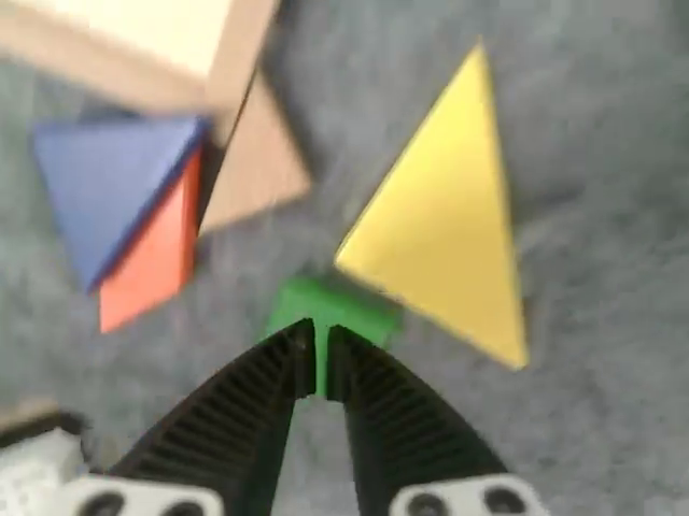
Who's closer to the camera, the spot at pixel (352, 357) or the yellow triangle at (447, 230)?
The spot at pixel (352, 357)
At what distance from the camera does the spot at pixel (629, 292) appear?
Approximately 15.0 cm
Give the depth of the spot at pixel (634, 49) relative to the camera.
Approximately 12.1 cm
